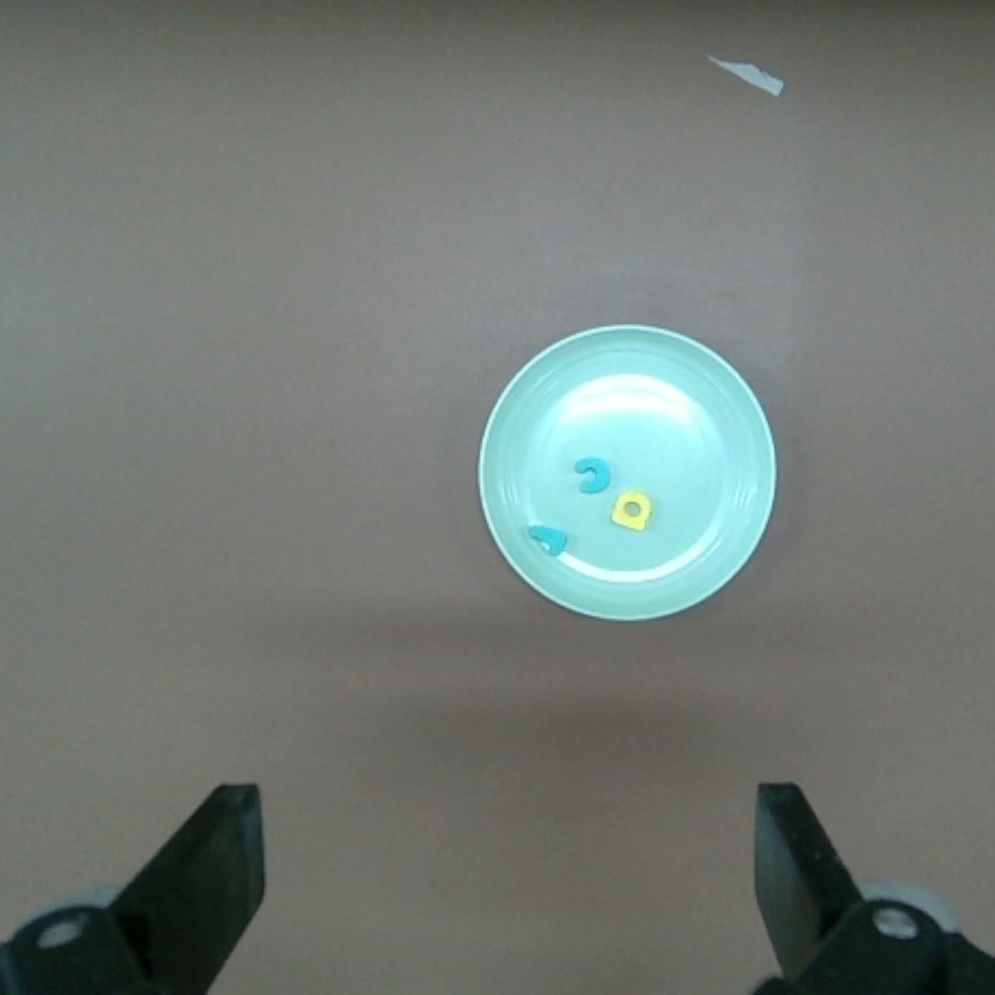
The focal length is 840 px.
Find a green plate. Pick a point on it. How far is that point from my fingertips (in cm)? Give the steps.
Where the fingertips would meet: pixel (512, 802), depth ≈ 16.4 cm
Green plate: pixel (628, 444), depth ≈ 57.8 cm
Forward = object depth - fingertip depth = 57.8 - 16.4 = 41.4 cm
Right of the fingertips ≈ 5.4 cm
Down from the fingertips ≈ -9.0 cm
Total distance = sqrt(forward^2 + right^2 + down^2) = sqrt(41.4^2 + 5.4^2 + (-9.0)^2) = 42.7 cm
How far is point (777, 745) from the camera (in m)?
0.59
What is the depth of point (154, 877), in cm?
11.7
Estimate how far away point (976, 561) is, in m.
0.58
